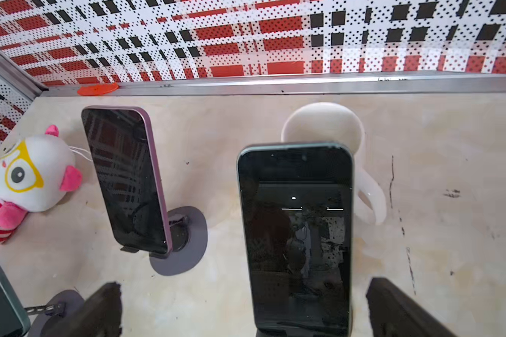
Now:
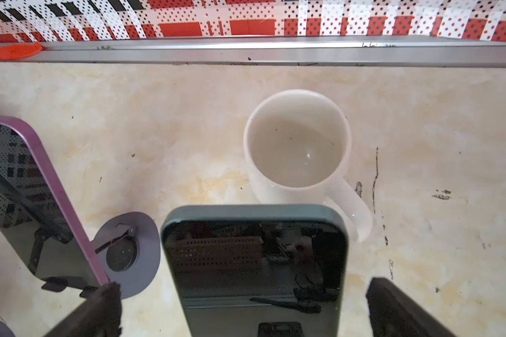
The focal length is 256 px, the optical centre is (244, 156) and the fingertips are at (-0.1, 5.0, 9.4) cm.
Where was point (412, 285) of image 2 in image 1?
[428, 269]
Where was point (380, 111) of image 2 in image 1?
[394, 128]
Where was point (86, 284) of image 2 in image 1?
[156, 248]
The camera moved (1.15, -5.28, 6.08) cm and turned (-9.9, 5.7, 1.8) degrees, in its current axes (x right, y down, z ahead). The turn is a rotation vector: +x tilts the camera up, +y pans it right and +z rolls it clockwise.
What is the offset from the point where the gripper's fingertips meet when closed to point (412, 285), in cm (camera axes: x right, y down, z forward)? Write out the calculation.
In image 1: (428, 269)
Lens distortion: small
With the camera's turn undone = (428, 269) rotated by (9.9, -5.7, -1.8) degrees = (386, 210)
Shift in y = 210 - 285 = -75 px
Pixels from centre = 210 - 156 = 54 px
Depth = (focal length * move down - pixels from centre * move ahead) / shift = (256 * (-5.28) - 54 * 6.08) / (-75) = (-1351.68 - 328.32) / (-75) = -1680 / (-75) = 22.4 cm
Right of the camera: about 14.7 cm
Down from the camera: about 10.6 cm
Offset = (right, down, depth) - fingertips = (14.7, 10.6, 22.4) - (-0.1, 5.0, 9.4) = (14.8, 5.6, 13.0) cm
Between the fingers? no
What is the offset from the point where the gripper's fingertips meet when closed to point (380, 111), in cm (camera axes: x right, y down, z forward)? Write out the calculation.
In image 1: (394, 128)
Lens distortion: small
With the camera's turn undone = (394, 128) rotated by (9.9, -5.7, -1.8) degrees = (364, 80)
Shift in y = 80 - 111 = -31 px
Pixels from centre = 80 - 156 = -76 px
Depth = (focal length * move down - pixels from centre * move ahead) / shift = (256 * (-5.28) - (-76) * 6.08) / (-31) = (-1351.68 - (-462.08)) / (-31) = -889.6 / (-31) = 28.7 cm
Right of the camera: about 15.2 cm
Down from the camera: about -4.7 cm
Offset = (right, down, depth) - fingertips = (15.2, -4.7, 28.7) - (-0.1, 5.0, 9.4) = (15.3, -9.7, 19.3) cm
Between the fingers? no
